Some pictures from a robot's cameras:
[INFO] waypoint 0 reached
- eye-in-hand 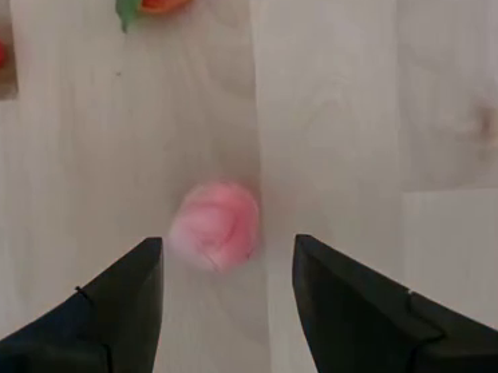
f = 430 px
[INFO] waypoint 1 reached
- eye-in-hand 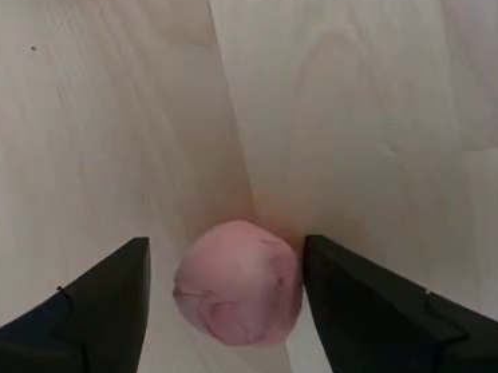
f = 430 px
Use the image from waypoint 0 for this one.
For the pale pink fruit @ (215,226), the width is 30 mm.
